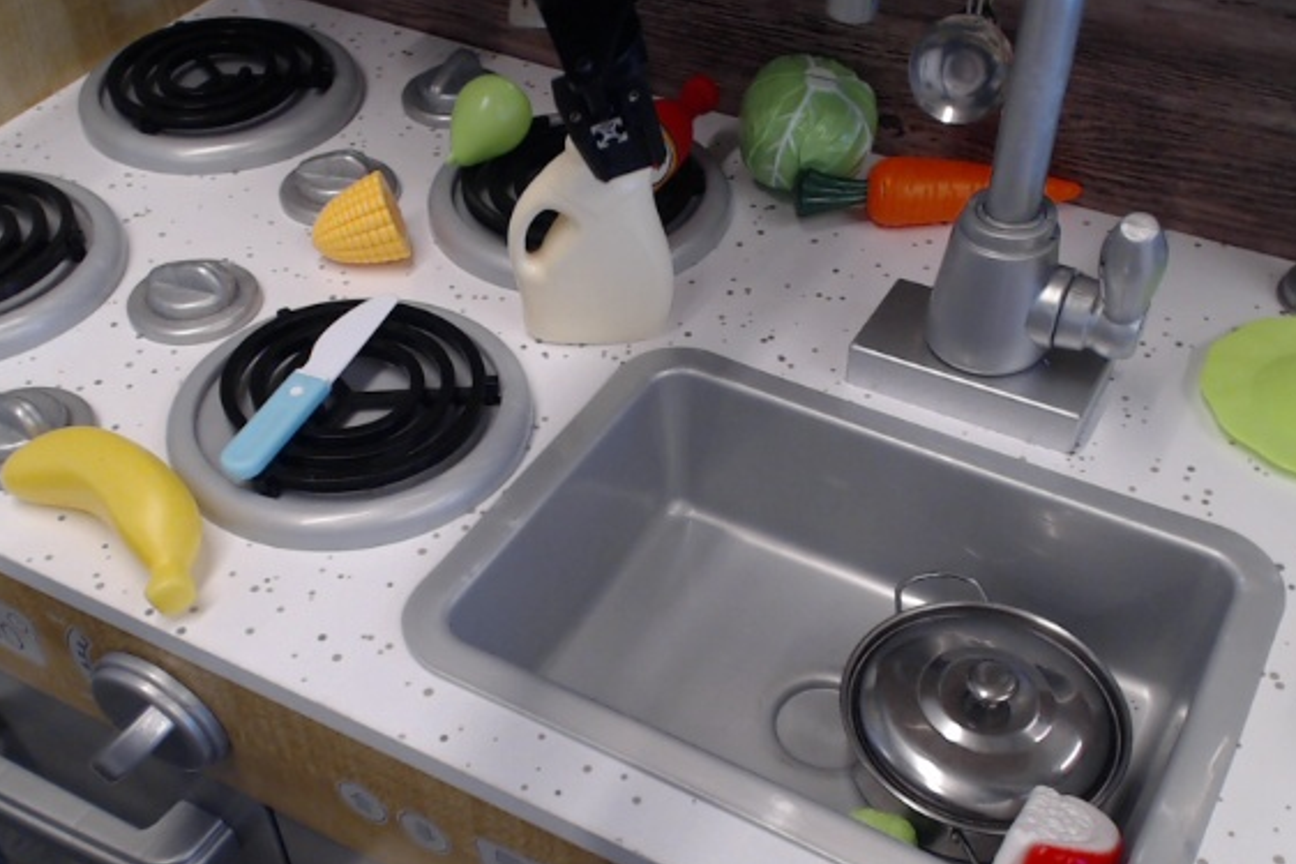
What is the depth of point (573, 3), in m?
0.443
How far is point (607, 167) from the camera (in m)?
0.487
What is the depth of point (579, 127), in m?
0.457
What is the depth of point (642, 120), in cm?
45.9
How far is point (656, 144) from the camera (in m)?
0.472
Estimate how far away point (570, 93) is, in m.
0.446
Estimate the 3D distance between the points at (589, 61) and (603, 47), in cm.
0.6
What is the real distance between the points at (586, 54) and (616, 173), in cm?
6.4
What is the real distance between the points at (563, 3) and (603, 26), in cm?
1.9
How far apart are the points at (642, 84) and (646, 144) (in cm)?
3.6
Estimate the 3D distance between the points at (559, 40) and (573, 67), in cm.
1.4
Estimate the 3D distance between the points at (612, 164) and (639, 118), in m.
0.032
